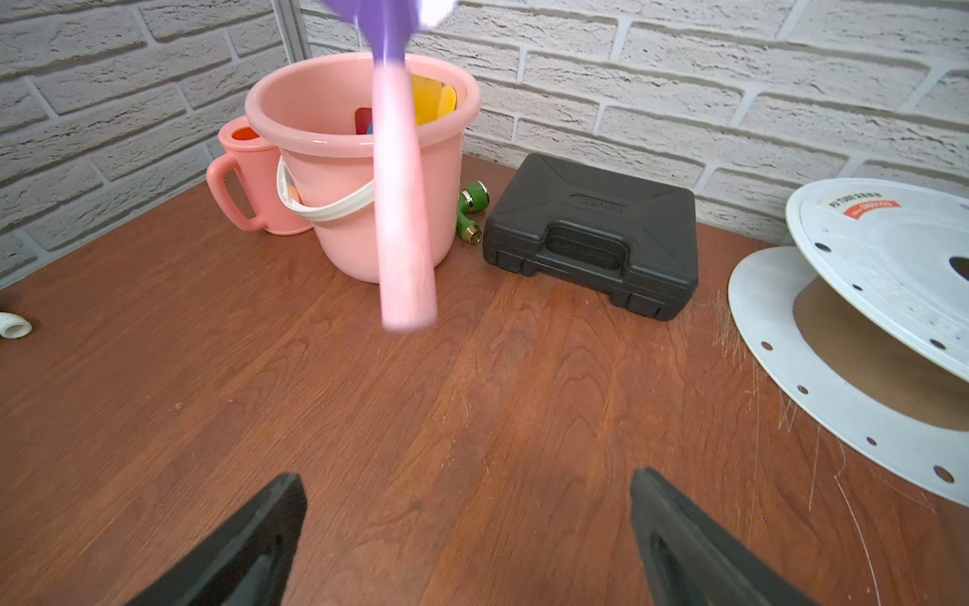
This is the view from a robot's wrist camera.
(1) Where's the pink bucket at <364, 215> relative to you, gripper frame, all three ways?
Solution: Left 10.6 centimeters / up 0.9 centimeters / forward 26.4 centimeters.
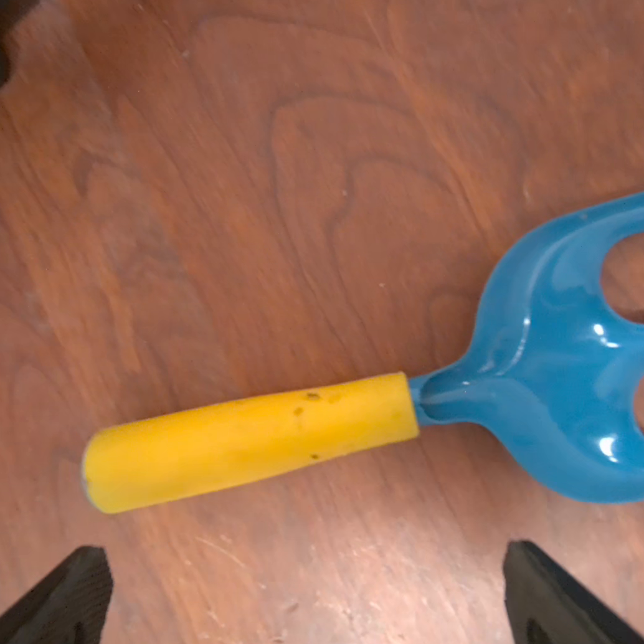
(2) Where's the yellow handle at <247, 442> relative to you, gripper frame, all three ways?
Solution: Left 1.9 centimeters / up 0.8 centimeters / forward 3.1 centimeters.
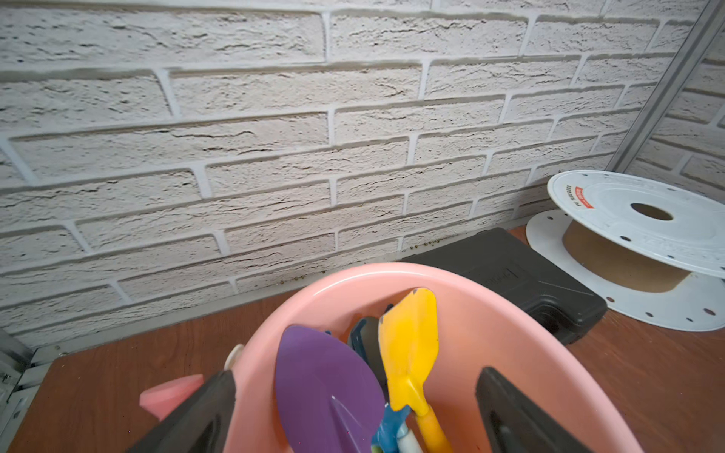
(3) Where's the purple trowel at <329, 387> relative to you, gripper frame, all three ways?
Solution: Left 1.8 centimeters / down 7.1 centimeters / forward 4.3 centimeters.
